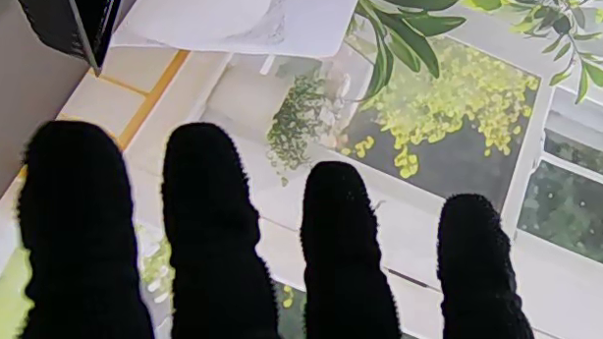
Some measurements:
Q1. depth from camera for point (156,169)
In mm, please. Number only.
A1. 506

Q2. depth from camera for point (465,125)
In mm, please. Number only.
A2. 550

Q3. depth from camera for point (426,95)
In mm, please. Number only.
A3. 551

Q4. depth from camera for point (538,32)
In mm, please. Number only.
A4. 598

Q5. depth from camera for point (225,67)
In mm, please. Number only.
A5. 537

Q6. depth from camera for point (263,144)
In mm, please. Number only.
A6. 518

